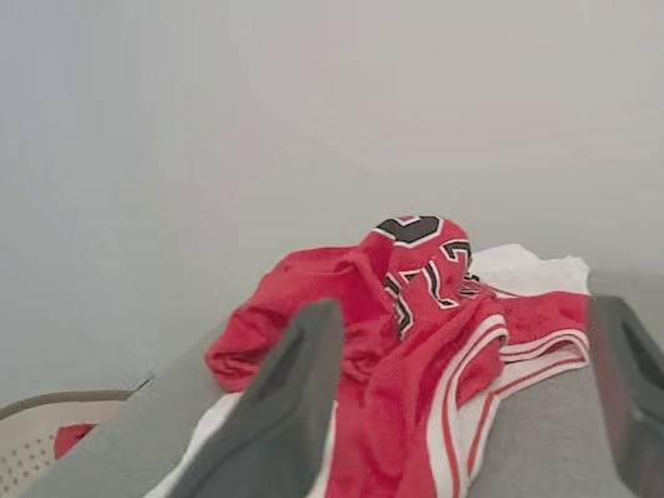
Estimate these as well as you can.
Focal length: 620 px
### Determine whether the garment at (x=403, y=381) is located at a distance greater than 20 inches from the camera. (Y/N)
N

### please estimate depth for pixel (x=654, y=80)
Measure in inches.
21.4 inches

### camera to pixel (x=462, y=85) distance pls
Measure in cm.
61.9 centimetres

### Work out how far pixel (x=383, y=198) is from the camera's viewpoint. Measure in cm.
70.5 centimetres

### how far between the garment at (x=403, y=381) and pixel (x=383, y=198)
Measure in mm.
412 millimetres

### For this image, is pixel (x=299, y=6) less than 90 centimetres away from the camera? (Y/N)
Y

